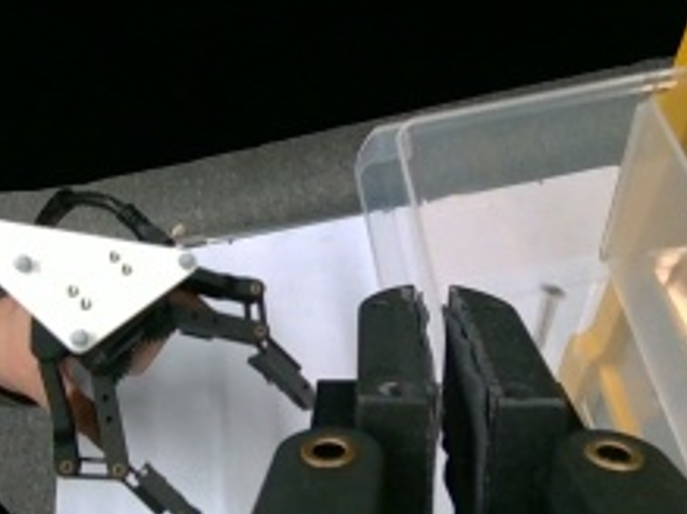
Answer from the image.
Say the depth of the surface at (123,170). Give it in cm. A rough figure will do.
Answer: approximately 131 cm
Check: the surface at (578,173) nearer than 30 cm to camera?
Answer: yes
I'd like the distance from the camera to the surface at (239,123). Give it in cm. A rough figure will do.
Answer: approximately 127 cm
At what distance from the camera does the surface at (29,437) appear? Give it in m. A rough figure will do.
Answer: approximately 1.16 m
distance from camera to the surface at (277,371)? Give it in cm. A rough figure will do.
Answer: approximately 34 cm
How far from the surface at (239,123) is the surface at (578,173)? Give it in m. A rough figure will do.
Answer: approximately 1.11 m
